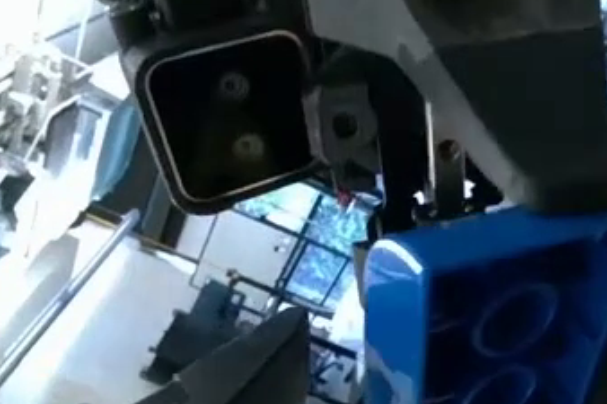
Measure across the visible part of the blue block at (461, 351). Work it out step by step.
Real size ≈ 3.6 cm
Edges: (367, 357), (604, 343)
Apparent size = √((604 - 367)² + (357 - 343)²) = 237 px
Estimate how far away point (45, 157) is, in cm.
426.3
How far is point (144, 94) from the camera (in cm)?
15.5
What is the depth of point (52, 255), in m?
4.463
